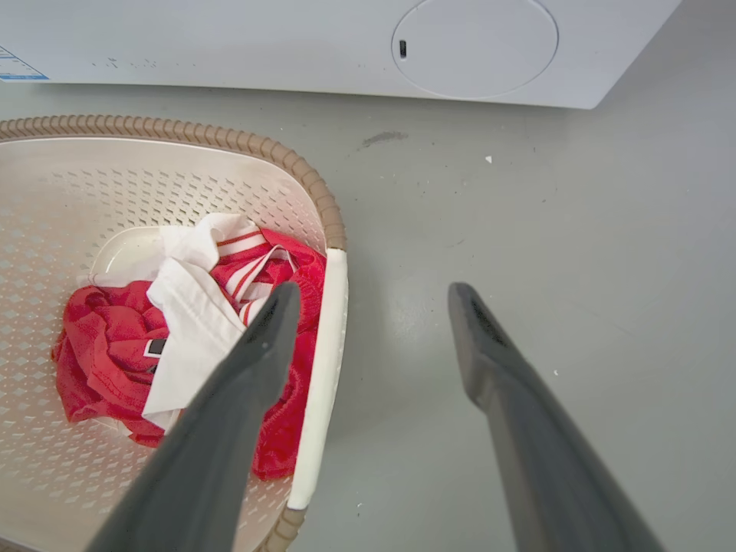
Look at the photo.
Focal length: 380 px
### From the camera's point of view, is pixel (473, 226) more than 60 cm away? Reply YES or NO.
NO

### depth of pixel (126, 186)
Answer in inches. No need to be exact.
It's 12 in away.

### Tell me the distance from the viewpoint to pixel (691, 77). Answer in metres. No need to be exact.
I'd say 0.35 m.

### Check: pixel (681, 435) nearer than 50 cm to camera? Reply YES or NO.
YES

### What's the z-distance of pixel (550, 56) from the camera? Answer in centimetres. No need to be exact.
The depth is 28 cm.

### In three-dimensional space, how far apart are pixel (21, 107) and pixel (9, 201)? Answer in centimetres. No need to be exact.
Approximately 26 cm.

